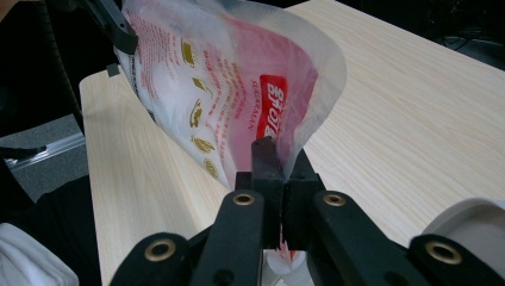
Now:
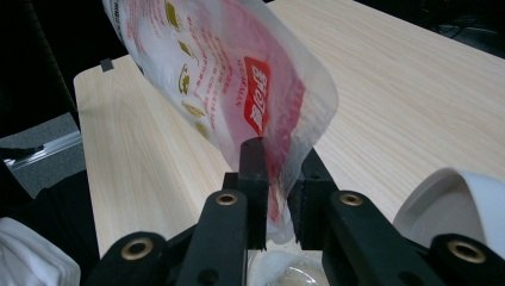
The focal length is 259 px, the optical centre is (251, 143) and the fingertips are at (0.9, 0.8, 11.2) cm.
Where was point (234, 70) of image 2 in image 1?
[248, 94]
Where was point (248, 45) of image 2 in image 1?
[264, 64]
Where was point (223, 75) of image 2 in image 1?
[236, 101]
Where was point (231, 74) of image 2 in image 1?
[245, 98]
